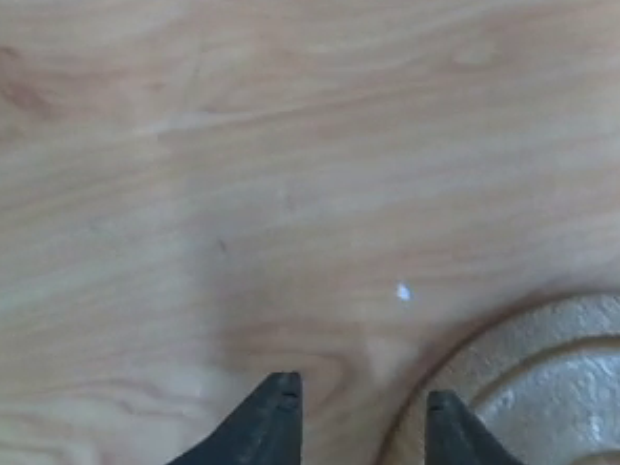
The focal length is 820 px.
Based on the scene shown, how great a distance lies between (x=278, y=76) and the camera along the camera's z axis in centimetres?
18.4

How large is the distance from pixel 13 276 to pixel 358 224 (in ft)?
0.249

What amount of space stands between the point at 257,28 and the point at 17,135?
5.7 centimetres

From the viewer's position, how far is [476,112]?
0.182 m

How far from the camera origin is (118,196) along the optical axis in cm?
18.3

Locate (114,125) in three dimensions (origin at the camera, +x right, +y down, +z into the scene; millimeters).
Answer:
(-42, -23, 184)

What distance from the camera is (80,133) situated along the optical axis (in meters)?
0.184

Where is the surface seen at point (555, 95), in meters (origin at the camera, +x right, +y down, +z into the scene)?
(0.055, -0.030, 0.182)

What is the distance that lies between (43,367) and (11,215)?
0.110 feet

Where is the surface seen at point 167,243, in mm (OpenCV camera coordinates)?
(-31, 3, 182)

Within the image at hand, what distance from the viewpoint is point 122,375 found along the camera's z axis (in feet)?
0.591

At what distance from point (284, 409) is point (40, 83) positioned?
0.100 metres

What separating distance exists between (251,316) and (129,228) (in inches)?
1.29

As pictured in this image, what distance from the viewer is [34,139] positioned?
0.184 metres

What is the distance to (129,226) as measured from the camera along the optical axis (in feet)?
0.599

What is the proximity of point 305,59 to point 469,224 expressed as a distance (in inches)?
2.00

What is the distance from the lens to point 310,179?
0.182 m

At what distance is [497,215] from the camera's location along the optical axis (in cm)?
18.0
